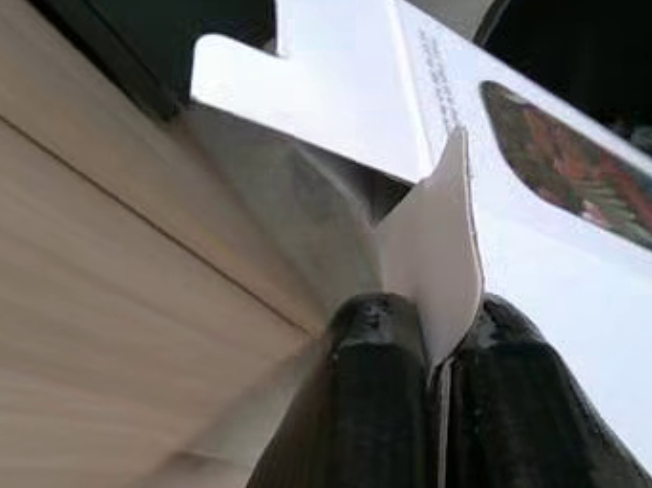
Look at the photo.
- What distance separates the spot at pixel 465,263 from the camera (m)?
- approx. 0.085 m
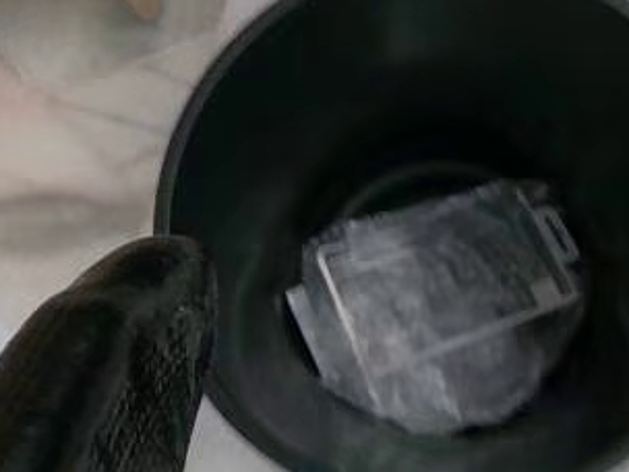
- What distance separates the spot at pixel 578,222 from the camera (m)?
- approx. 0.557 m
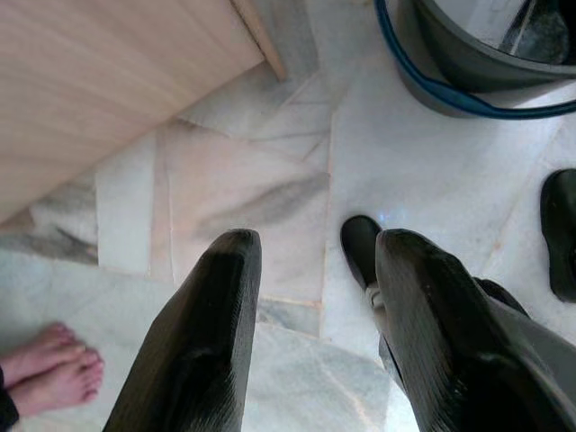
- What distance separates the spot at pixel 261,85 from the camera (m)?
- approx. 0.601 m
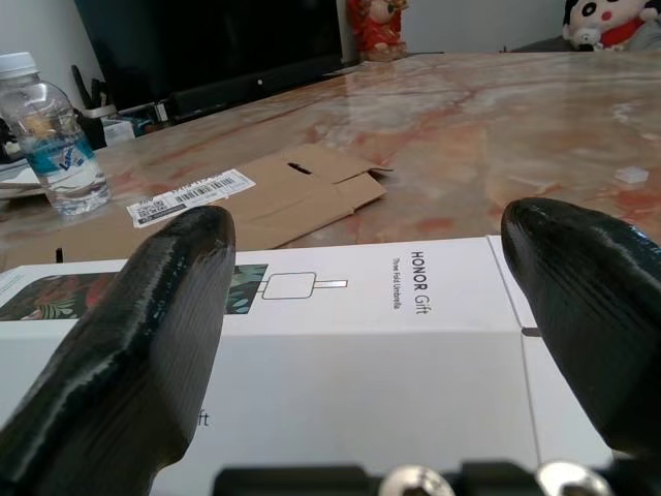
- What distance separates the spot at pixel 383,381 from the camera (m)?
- approx. 0.139 m
